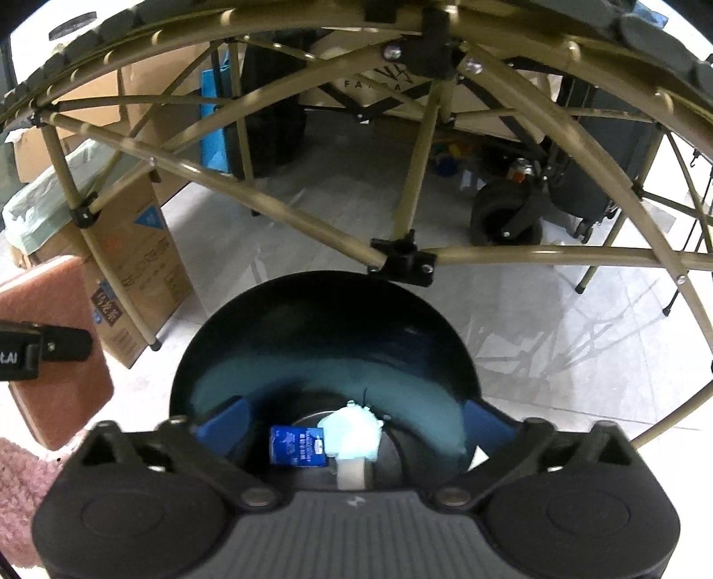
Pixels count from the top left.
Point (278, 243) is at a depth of 0.727 m.
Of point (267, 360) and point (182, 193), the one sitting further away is point (182, 193).
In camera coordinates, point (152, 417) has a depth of 0.463 m.
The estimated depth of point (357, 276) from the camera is 0.276 m.
